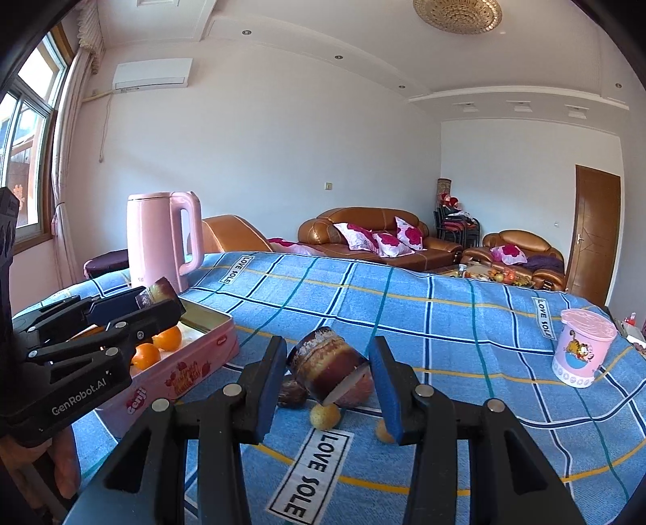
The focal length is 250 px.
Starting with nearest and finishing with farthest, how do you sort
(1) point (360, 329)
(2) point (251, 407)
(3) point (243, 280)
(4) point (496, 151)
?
1. (2) point (251, 407)
2. (1) point (360, 329)
3. (3) point (243, 280)
4. (4) point (496, 151)

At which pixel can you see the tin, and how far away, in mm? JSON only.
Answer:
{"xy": [210, 343], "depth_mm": 242}

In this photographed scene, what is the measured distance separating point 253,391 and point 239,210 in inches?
98.32

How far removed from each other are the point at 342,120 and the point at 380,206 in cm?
130.3

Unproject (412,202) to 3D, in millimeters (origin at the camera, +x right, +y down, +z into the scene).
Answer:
(1394, -1217, 3689)

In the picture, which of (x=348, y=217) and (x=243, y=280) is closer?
(x=243, y=280)

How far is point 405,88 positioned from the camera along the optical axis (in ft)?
9.177

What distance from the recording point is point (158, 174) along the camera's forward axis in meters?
1.754

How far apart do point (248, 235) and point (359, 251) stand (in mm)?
1258

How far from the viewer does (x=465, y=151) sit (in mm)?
3487

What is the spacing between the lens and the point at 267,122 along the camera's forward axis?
219.1 cm

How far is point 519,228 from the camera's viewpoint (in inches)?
116.46

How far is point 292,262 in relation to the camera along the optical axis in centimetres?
51.2

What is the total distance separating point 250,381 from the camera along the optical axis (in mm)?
82

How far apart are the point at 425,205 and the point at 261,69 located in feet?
10.812

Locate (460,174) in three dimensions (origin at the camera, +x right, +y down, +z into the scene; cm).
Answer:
(239.6, -185.4, 367.5)

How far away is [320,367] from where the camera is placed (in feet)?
0.356
